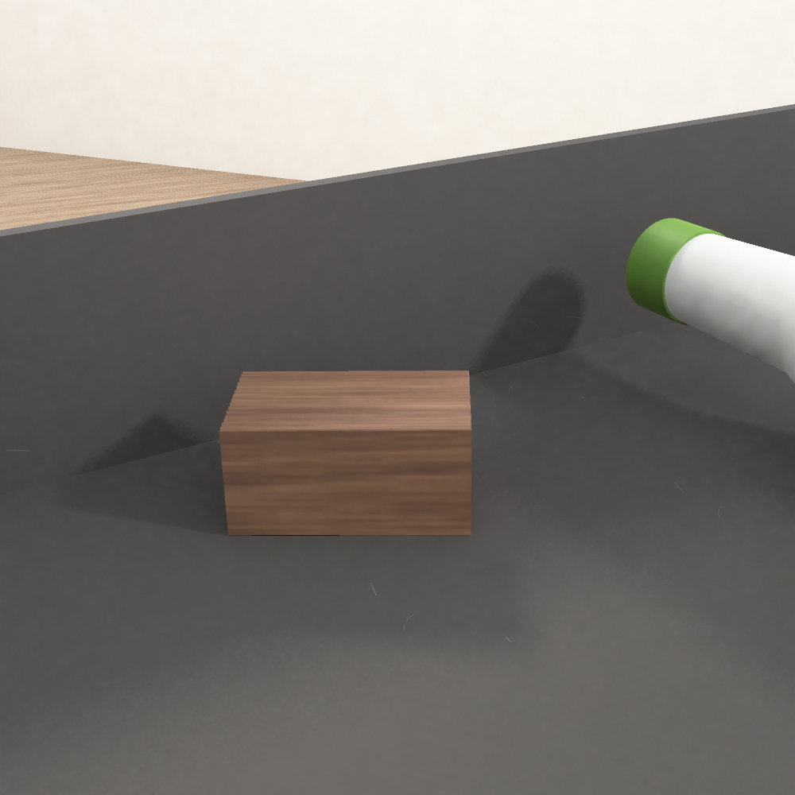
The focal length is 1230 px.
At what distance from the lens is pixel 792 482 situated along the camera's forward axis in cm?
33.7

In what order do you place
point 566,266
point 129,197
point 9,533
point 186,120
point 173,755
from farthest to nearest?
point 186,120 > point 129,197 > point 566,266 > point 9,533 > point 173,755

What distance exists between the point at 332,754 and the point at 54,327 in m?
0.150

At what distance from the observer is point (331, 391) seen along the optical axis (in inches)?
12.77

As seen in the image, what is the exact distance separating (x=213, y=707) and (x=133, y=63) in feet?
11.607

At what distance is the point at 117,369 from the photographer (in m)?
0.344

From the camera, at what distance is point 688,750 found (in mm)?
238

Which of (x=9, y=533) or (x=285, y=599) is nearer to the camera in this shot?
(x=285, y=599)

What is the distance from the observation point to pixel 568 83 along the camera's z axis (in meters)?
2.984

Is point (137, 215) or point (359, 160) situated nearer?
point (137, 215)

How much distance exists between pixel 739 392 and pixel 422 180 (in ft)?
0.399

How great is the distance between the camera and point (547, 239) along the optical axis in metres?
0.406

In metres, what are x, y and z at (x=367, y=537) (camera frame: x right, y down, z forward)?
(-0.008, 0.036, 0.315)

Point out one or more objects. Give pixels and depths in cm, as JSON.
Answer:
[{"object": "block", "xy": [348, 454], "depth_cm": 30.5}]

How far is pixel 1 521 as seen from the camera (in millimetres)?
326

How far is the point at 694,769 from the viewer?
0.233m

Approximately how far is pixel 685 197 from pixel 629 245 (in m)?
0.028

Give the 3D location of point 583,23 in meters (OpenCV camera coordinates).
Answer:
(0.440, -0.886, 2.913)
